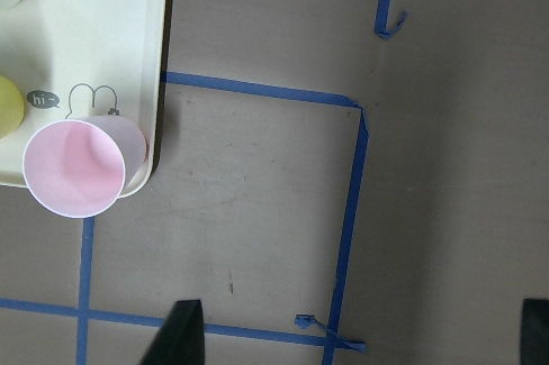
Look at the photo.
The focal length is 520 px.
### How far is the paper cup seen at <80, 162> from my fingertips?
14.5 in

